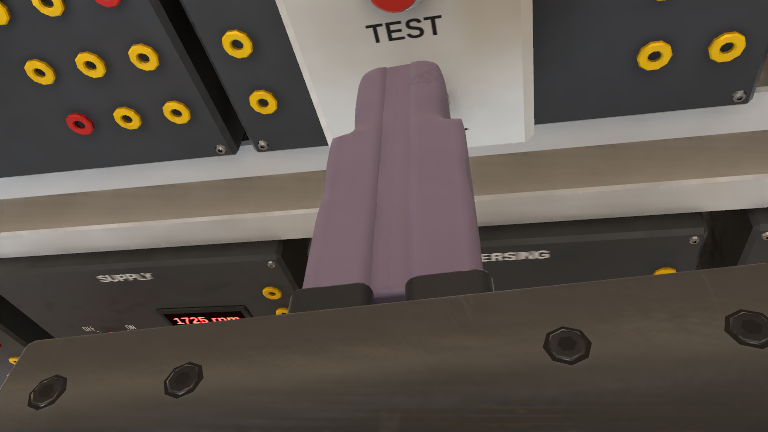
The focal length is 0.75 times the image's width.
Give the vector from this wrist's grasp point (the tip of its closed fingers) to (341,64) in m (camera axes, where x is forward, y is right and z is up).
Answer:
(0.060, -0.022, 0.028)

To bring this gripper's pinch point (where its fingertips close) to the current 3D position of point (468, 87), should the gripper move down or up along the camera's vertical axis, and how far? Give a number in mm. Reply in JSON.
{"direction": "up", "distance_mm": 21}

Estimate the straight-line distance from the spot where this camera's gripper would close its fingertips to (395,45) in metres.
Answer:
0.06

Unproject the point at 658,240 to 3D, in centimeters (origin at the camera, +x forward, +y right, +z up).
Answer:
(36.4, 17.2, -1.5)

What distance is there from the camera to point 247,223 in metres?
0.41

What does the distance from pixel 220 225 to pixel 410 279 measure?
35.0 cm

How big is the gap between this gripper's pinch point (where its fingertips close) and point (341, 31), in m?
0.07

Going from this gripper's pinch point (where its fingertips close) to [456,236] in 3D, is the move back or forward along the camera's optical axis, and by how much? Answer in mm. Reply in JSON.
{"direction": "back", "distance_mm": 61}

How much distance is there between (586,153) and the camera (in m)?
0.38

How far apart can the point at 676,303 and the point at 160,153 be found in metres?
0.33

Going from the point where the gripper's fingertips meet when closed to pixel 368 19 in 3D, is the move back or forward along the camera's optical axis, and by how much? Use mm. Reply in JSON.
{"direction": "forward", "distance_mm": 45}

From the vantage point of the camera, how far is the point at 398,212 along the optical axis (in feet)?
0.32

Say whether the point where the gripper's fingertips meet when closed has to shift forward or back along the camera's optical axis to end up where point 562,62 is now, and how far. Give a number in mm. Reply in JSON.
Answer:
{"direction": "forward", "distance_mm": 121}

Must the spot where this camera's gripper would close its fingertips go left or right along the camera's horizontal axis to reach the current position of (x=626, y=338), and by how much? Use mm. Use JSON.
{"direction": "right", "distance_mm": 18}

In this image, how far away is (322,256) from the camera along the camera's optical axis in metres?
0.09

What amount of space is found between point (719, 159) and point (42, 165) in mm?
412

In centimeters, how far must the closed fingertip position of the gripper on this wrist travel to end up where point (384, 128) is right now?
3.2

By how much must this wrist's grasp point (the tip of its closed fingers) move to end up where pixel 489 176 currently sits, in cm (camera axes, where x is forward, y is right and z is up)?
(22.9, 6.3, -0.1)

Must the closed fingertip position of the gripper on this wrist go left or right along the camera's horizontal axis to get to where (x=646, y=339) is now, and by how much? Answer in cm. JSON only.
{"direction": "right", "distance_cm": 2.0}

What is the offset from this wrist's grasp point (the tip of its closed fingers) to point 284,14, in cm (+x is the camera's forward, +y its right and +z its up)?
(4.8, -4.1, 4.2)
